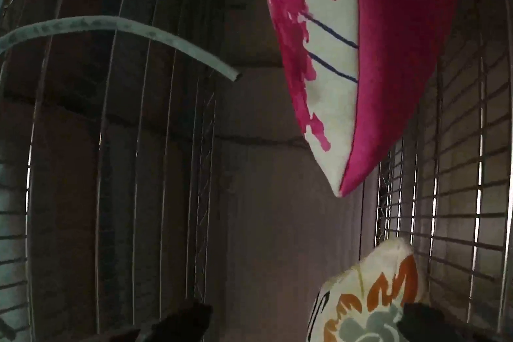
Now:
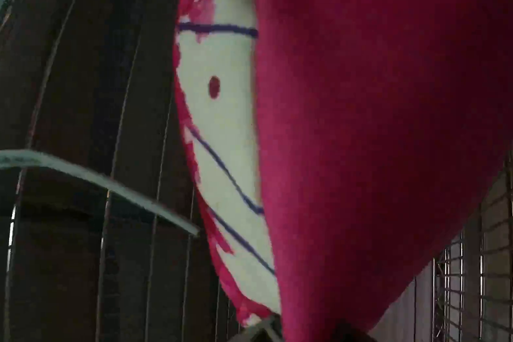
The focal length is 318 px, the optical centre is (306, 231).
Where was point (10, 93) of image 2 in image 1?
out of view
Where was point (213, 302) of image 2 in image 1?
[185, 208]
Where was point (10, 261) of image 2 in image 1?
[34, 136]
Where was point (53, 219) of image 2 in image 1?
[63, 107]
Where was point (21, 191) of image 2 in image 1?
[44, 74]
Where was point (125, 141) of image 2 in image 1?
[117, 46]
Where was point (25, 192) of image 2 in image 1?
[46, 77]
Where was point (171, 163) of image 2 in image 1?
[151, 71]
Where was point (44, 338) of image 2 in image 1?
[57, 210]
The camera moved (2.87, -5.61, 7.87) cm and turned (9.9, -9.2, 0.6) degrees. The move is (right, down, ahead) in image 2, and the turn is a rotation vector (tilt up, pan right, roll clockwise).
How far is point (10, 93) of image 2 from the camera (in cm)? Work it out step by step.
Same point in image 1: out of view, so can't triangulate
Estimated depth ≈ 19.7 cm
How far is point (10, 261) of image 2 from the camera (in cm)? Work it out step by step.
Same point in image 1: (34, 136)
Lens distortion: too large to triangulate
Estimated depth ≈ 20.5 cm
